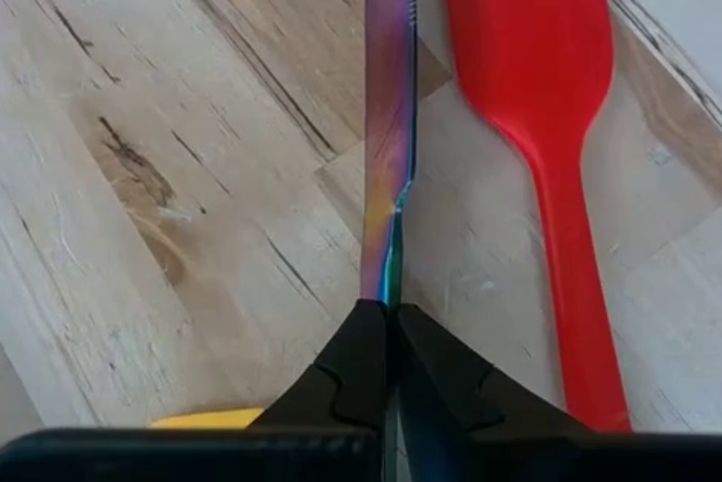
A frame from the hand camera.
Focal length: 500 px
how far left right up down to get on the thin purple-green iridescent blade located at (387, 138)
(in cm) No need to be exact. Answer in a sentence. Correction is 0 cm to the right and 4 cm up.
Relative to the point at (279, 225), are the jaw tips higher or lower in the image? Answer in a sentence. The jaw tips are lower in the image.
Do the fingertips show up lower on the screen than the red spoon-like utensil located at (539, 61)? Yes.
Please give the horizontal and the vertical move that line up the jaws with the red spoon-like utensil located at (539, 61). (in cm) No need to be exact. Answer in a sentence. The move is 3 cm to the right and 6 cm up.
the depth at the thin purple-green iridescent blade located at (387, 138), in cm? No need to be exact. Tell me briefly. Close to 11 cm.
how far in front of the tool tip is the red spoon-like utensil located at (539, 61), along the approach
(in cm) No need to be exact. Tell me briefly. Looks like 2 cm.
